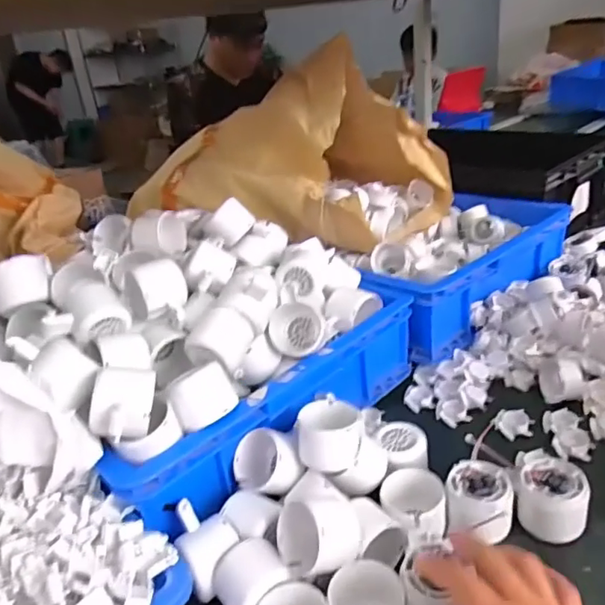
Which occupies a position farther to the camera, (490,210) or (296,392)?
(490,210)

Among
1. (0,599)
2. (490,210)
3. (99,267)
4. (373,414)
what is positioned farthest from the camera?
(490,210)

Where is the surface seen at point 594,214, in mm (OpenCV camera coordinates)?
(610, -183, 1145)

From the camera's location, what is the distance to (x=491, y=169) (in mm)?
1824

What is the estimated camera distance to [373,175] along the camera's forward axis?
1107 mm

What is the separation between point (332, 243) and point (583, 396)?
42.5 cm

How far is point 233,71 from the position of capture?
1963 millimetres

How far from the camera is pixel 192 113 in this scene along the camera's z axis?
1.984 metres

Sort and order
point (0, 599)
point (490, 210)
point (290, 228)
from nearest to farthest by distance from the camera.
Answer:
point (0, 599), point (290, 228), point (490, 210)

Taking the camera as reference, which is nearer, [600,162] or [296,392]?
[296,392]

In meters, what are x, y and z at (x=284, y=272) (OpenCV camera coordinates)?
(-0.021, -0.036, 0.658)

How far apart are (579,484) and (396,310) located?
0.909 feet

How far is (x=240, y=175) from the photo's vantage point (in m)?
0.964

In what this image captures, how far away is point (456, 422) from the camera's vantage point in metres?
0.657

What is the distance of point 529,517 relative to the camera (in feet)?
1.611

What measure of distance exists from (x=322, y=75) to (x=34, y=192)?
0.669 metres

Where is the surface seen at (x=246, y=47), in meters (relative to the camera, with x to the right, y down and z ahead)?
(-0.193, -0.883, 1.897)

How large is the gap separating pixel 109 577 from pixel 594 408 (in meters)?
0.548

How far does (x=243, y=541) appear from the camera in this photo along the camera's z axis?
1.532 feet

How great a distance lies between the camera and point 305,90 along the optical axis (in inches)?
40.34

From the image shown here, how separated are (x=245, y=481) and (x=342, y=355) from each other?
0.571 feet

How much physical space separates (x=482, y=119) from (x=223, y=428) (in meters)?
1.922

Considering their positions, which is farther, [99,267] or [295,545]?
[99,267]
